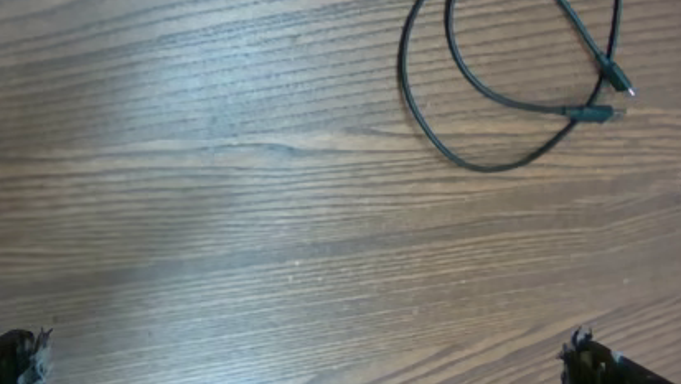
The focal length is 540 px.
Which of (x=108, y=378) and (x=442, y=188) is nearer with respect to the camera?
(x=108, y=378)

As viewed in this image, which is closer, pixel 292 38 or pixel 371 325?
pixel 292 38

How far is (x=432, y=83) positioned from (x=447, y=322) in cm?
17.2

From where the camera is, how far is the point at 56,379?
12.02 inches

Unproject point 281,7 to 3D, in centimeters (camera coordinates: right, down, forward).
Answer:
(-3.6, -11.3, 32.2)

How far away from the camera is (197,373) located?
0.335 m

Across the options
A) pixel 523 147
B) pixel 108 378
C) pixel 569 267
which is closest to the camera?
pixel 108 378

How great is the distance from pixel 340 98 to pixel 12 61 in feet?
0.621

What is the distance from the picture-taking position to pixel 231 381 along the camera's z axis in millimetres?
344

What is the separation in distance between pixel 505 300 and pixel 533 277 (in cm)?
2.9

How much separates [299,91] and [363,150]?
5.8cm

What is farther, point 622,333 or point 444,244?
point 622,333

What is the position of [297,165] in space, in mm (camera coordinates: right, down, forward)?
(-28, -17, 340)

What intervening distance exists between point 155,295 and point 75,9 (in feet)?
0.560

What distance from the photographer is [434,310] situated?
392mm

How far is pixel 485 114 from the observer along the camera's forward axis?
0.385 meters

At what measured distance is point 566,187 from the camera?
42.1 centimetres

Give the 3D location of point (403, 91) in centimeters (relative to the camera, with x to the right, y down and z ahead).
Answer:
(4.1, -6.7, 35.9)

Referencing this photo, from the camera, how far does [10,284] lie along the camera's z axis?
0.948 feet

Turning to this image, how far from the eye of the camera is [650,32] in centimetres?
43.0

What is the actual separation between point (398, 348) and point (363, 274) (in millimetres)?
63

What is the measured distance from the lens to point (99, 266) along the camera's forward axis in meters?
0.305

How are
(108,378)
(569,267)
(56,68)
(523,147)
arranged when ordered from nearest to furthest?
(56,68), (108,378), (523,147), (569,267)
